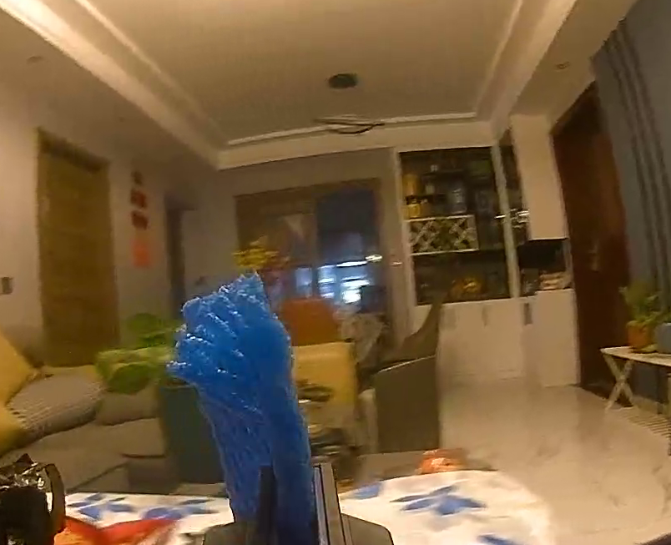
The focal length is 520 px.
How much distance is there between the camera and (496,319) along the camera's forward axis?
15.849ft

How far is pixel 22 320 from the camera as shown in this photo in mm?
2451

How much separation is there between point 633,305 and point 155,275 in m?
3.682

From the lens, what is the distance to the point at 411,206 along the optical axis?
16.678 feet

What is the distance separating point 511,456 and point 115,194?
328.0 centimetres

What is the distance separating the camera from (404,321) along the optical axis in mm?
4998

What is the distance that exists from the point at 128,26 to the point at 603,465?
11.401 ft

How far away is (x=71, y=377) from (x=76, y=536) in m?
2.108

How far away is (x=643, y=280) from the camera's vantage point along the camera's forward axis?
288.2 centimetres

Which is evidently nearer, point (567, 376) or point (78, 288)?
point (78, 288)

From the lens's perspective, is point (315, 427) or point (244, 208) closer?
point (315, 427)

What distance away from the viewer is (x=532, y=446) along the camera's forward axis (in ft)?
8.082

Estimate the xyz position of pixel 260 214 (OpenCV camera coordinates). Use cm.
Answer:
(-76.2, -61.4, 531.2)

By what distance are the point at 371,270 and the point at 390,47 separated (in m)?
2.302

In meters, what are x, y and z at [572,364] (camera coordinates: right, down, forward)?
(2.087, 0.731, 4.155)

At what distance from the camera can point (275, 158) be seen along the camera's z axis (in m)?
5.102

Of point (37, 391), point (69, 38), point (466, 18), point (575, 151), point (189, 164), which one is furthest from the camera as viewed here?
point (189, 164)

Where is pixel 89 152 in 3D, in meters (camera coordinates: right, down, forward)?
(-1.727, -0.923, 3.360)

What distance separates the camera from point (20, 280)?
246.8 cm

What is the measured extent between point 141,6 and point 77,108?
96.8 cm

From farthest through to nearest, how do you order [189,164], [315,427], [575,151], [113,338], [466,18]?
[189,164] → [575,151] → [113,338] → [466,18] → [315,427]

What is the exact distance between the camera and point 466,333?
16.033 ft

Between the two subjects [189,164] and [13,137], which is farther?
[189,164]
